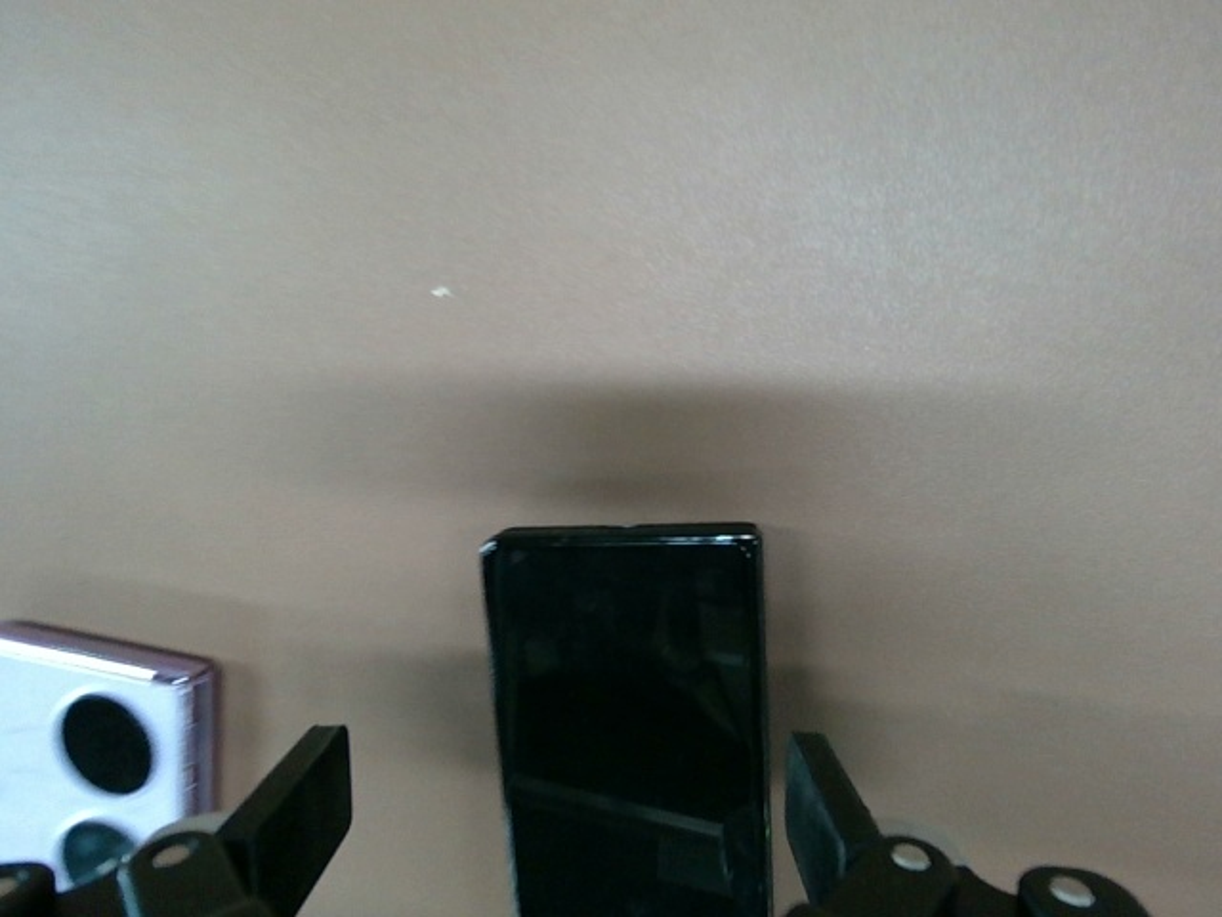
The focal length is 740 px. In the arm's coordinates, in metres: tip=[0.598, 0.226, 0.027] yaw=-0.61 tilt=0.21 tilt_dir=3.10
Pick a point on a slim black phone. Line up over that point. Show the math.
Slim black phone: at (625, 631)
Going straight down, the gripper lands at: (577, 729)
Offset right in the picture ≈ 0.011 m
Offset up in the picture ≈ 0.024 m
Picture right, in the arm's axes = (cos(yaw), sin(yaw)) = (cos(-0.61), sin(-0.61)) = (0.820, -0.573)
Picture up, in the arm's axes = (-sin(yaw), cos(yaw)) = (0.573, 0.820)
Move = offset right × picture right + offset up × picture up = 0.011 × (0.820, -0.573) + 0.024 × (0.573, 0.820) = (0.023, 0.013) m
New position = tip + move = (0.598, 0.226) + (0.023, 0.013) = (0.621, 0.239) m
Length of the move = √(0.023² + 0.013²) = 0.026 m
Lined up before the move (within 0.02 m)? 0.026 ≥ 0.02, so no
